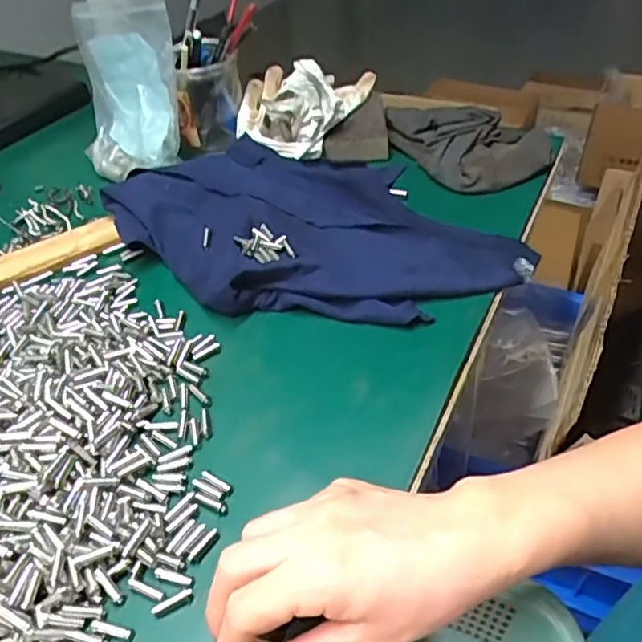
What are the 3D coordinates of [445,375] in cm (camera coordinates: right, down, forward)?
(8.4, 3.7, 40.5)

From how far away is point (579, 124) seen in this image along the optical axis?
2057mm

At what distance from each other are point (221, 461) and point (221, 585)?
0.101 meters

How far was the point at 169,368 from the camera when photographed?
423 mm

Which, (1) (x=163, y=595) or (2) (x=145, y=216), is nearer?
(1) (x=163, y=595)

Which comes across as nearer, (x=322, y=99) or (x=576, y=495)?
(x=576, y=495)

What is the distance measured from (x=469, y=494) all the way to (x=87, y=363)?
0.272 meters

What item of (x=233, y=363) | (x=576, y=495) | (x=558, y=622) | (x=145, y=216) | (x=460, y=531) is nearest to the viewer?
(x=460, y=531)

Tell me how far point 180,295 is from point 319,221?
0.132 meters

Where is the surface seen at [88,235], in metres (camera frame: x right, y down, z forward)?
(-0.205, -0.075, 0.532)

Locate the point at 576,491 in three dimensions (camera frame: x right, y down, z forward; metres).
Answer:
(0.126, 0.084, 0.298)

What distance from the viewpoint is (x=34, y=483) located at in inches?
13.67

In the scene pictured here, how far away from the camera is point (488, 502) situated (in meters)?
0.284

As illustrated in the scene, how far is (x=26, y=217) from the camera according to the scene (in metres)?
0.577

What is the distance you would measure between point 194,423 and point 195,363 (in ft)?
0.177

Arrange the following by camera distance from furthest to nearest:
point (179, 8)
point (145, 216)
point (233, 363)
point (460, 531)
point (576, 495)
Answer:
point (179, 8) > point (145, 216) > point (233, 363) > point (576, 495) > point (460, 531)

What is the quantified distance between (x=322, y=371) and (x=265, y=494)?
0.097 metres

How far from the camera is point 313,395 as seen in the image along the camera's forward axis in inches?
15.89

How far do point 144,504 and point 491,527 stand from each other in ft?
0.639

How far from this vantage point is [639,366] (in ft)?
2.203

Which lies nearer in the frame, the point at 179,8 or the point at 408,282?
the point at 408,282

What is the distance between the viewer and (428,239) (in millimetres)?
502

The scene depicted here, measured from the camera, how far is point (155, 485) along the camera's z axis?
0.358 metres
